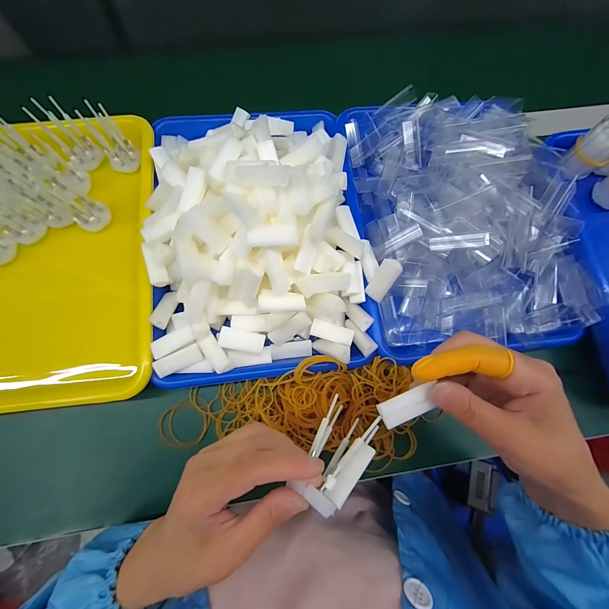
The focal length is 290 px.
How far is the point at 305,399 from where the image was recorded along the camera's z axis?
28.8cm

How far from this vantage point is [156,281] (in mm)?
297

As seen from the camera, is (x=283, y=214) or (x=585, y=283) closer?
(x=283, y=214)

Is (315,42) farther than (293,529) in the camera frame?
Yes

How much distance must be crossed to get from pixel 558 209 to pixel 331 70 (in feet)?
5.994

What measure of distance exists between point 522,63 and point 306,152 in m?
1.563

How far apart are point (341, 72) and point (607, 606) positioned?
2.104 metres

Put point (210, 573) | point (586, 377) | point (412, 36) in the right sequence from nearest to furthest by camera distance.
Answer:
point (210, 573)
point (586, 377)
point (412, 36)

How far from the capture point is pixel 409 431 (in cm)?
31.8

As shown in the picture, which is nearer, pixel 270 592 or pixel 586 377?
pixel 270 592

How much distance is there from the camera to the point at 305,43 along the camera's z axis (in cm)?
157.7

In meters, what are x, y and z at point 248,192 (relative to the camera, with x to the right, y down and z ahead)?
(-0.052, -0.103, 0.267)

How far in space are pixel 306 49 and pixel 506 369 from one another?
6.626ft

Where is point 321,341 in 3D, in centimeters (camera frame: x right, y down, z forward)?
(1.9, 4.1, 31.5)

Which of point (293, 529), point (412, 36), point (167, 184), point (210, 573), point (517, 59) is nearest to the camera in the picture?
point (210, 573)

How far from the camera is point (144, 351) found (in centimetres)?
29.1

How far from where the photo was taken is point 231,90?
161.4 centimetres

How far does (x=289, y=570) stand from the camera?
22.1cm

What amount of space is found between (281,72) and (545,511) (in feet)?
6.848

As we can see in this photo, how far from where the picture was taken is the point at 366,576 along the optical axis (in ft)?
0.715

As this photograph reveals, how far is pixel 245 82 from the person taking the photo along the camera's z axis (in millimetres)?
1621

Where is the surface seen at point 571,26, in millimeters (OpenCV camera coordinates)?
(1114, -1158, 1209)

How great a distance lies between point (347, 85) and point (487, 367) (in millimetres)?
2003
